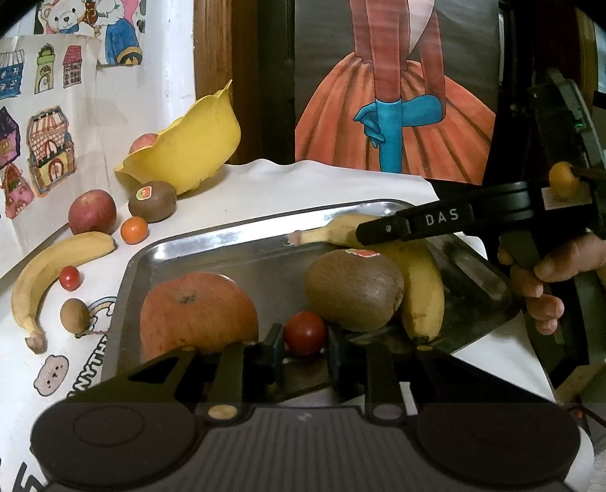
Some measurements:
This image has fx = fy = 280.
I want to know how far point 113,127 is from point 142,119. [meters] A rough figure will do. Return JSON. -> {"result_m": 0.08}
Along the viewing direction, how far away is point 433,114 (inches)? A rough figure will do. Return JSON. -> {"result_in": 25}
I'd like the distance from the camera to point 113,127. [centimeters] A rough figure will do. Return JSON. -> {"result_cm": 33}
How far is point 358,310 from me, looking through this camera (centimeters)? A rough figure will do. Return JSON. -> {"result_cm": 16}
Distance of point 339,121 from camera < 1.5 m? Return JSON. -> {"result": true}
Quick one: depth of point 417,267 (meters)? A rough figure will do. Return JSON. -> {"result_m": 0.18}
